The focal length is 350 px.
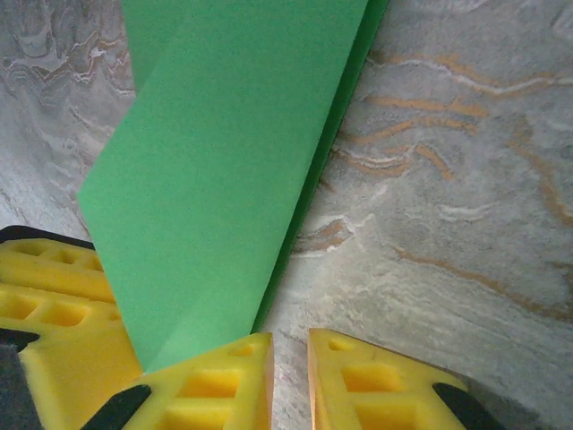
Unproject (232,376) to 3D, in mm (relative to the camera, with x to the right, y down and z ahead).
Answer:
(-11, 33, 71)

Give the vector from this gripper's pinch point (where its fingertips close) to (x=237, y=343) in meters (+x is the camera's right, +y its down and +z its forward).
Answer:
(-0.013, -0.005, -0.010)

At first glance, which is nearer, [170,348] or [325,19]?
[325,19]

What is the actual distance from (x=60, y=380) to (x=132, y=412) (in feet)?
0.159

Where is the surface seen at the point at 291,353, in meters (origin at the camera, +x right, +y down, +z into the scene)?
(0.001, 0.040, 0.101)

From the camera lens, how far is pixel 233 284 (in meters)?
0.102

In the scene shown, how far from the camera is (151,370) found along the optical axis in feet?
0.374

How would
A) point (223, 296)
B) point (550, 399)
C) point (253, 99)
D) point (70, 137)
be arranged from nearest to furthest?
point (550, 399)
point (253, 99)
point (223, 296)
point (70, 137)

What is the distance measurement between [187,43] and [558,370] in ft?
0.346

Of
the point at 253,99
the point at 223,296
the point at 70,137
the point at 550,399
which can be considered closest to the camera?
the point at 550,399

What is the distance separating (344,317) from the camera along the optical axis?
87 millimetres

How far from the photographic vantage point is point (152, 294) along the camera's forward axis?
0.108m

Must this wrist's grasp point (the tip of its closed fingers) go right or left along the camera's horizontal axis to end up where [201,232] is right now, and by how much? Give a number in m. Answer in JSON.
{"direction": "left", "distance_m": 0.025}

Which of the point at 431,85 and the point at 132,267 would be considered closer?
the point at 431,85

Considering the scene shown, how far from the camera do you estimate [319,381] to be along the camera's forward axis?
0.222ft

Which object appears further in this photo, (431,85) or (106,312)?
(106,312)

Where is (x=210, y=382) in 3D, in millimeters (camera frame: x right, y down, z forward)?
(-16, 35, 72)

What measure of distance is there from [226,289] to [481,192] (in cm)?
7.2

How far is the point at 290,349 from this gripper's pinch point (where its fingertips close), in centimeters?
0.9

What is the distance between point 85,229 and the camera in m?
0.178

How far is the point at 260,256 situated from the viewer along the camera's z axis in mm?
96

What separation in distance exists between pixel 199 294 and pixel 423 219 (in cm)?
6.9

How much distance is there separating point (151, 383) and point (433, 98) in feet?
0.245

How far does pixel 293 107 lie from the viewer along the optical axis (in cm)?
8.0

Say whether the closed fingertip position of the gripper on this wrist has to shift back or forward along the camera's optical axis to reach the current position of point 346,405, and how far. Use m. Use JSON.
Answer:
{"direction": "back", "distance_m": 0.036}

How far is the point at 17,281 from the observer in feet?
0.377
